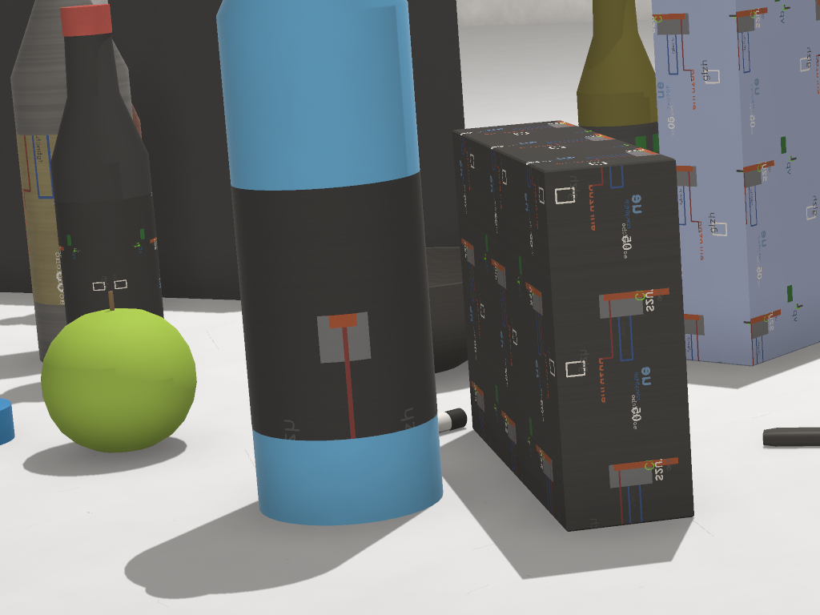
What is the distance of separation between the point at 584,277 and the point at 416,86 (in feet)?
2.515

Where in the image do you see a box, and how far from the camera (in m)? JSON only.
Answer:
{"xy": [576, 319], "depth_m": 0.960}

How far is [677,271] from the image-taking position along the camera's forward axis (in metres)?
0.964

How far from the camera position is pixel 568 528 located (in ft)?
3.199

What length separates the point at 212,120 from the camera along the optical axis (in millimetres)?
1621

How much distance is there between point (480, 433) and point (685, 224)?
0.219 meters

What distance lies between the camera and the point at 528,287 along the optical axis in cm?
100.3

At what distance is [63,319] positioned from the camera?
1.433m

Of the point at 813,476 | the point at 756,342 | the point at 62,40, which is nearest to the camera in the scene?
the point at 813,476

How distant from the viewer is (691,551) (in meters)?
0.934

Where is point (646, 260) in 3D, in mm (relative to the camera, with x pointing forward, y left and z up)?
(961, -103, 20)

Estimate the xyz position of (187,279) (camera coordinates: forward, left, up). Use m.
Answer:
(1.661, 0.166, 0.021)

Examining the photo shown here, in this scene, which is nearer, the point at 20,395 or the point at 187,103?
the point at 20,395

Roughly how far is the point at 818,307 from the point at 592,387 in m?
0.404

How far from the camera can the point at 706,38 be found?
49.75 inches

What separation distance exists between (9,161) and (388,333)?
31.29 inches

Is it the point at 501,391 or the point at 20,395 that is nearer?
the point at 501,391

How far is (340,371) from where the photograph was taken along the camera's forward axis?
100.1 centimetres
